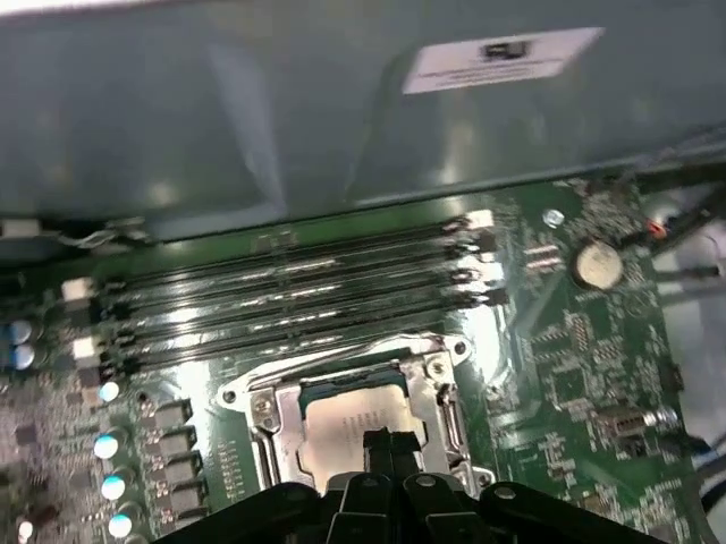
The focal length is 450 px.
[request] Compared to the spot at pixel (x=686, y=47), how much farther from the lens is the cpu at pixel (x=338, y=423)? I need it in cm.
[reply] roughly 8.9 centimetres
[request] i need the depth for the spot at pixel (x=255, y=44)
I need it in cm.
[reply] roughly 6.1 centimetres
[request] What is the depth value of the spot at pixel (x=39, y=432)? I need it in cm.
[reply] roughly 16.7 centimetres
[request] I'd like the distance from the camera to the spot at pixel (x=648, y=228). I need it in cm.
[reply] roughly 18.6 centimetres
[request] Now find how far the cpu at pixel (x=338, y=423) is from the spot at pixel (x=86, y=509). I need it in cm.
[reply] roughly 10.1 centimetres
